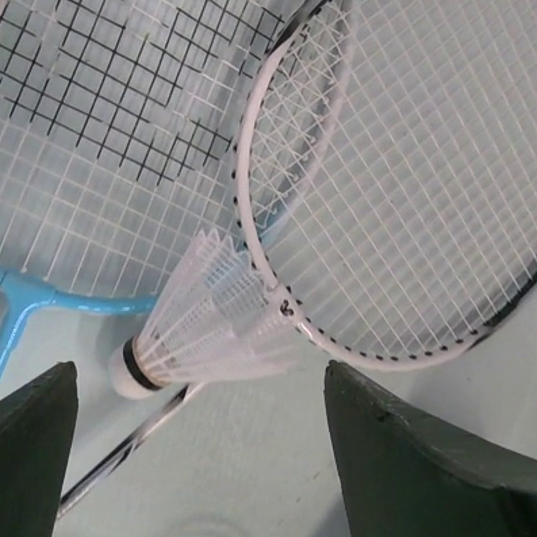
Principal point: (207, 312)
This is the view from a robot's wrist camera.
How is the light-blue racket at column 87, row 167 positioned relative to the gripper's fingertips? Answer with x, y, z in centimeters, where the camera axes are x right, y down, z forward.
(-4.9, -7.9, 7.3)
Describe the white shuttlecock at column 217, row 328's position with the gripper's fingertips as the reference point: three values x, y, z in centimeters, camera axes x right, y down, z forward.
(0.5, -1.2, 4.3)
